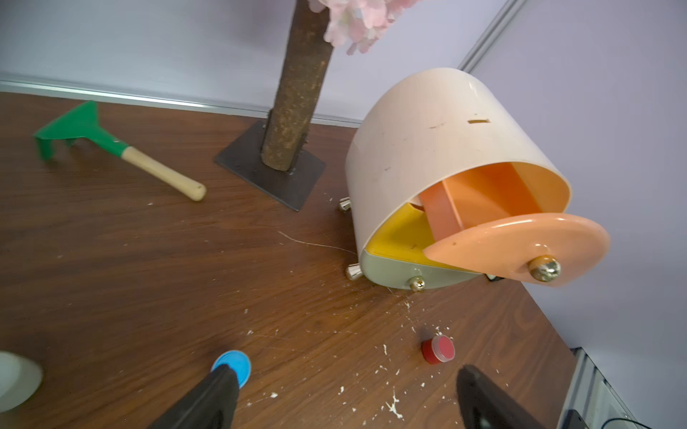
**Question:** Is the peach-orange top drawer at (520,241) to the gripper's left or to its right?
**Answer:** right

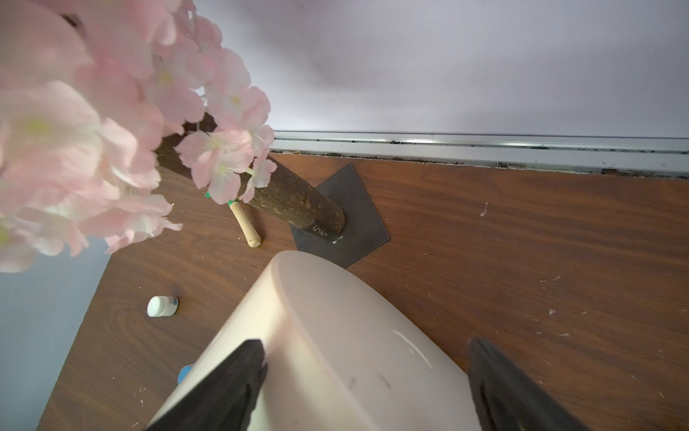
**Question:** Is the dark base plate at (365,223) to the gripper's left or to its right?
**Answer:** right

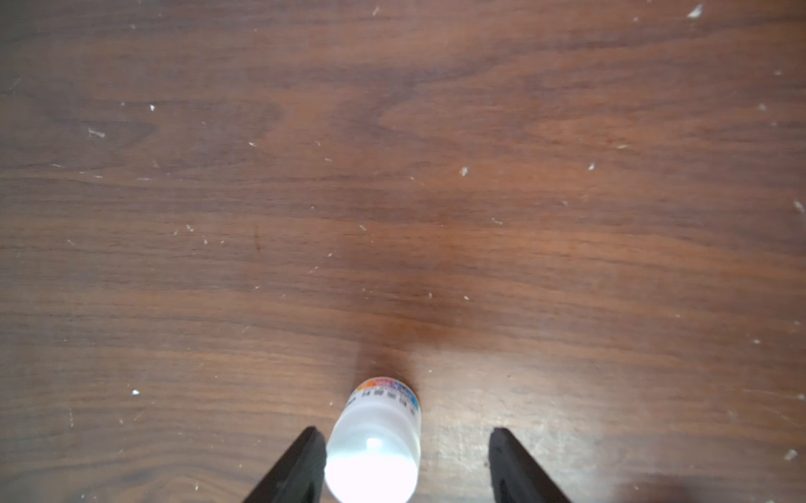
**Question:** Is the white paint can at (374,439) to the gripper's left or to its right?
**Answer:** left

